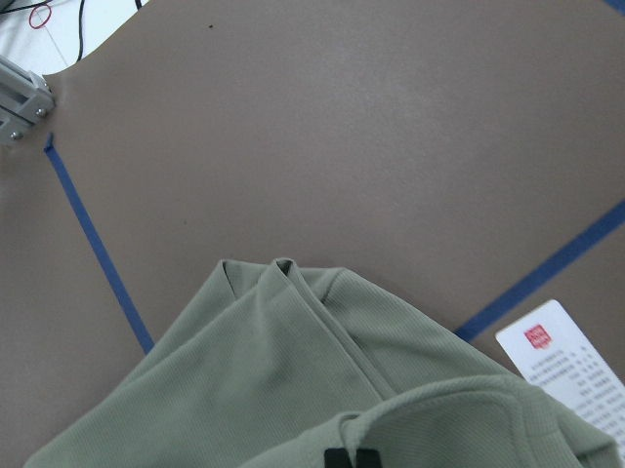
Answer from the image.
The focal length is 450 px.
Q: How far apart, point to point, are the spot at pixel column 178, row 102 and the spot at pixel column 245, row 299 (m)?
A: 0.184 m
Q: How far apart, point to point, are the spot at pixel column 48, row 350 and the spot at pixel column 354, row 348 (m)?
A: 0.250 m
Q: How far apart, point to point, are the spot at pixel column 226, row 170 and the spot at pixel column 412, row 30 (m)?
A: 0.172 m
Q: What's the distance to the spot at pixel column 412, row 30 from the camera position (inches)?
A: 12.9 in
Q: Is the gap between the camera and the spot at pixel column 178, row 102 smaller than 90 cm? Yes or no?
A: yes
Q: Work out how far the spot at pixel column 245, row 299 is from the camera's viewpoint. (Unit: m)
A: 0.313 m
